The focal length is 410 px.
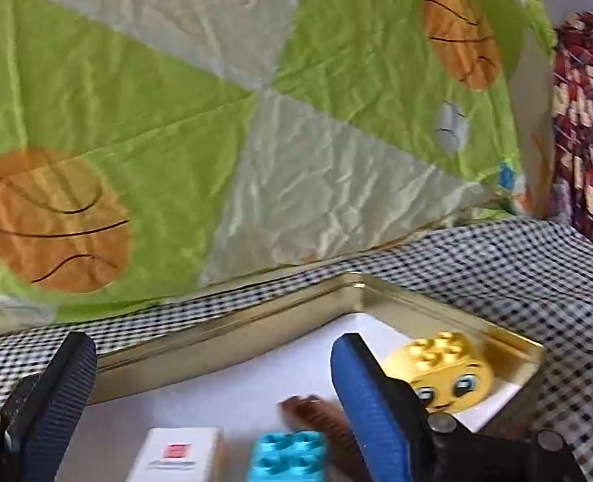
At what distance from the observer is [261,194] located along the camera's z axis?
42.8 centimetres

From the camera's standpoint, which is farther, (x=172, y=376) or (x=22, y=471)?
(x=172, y=376)

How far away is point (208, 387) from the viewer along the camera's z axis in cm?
28.5

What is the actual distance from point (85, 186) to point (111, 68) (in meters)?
0.12

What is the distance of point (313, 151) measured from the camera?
1.441ft

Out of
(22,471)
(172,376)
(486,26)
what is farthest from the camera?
(486,26)

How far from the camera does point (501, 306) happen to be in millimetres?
340

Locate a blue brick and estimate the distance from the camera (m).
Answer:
(289, 475), 0.158 m

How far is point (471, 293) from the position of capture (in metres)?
0.38

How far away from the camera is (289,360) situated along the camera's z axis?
30.9cm

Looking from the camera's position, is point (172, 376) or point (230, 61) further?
point (230, 61)

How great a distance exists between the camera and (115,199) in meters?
0.37

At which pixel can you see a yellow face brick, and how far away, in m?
[439, 378], 0.212 m

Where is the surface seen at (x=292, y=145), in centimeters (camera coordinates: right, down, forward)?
(-0.3, -10.1, 42.9)

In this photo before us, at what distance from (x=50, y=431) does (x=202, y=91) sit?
0.37 metres

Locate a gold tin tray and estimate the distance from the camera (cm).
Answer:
[208,348], 29.7 cm

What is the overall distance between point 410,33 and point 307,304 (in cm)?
36.1

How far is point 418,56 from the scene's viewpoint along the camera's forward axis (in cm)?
46.6

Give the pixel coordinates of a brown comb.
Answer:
(333, 435)

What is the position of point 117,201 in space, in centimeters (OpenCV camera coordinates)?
(-17.4, -3.9, 37.3)

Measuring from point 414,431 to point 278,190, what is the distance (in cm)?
37.1
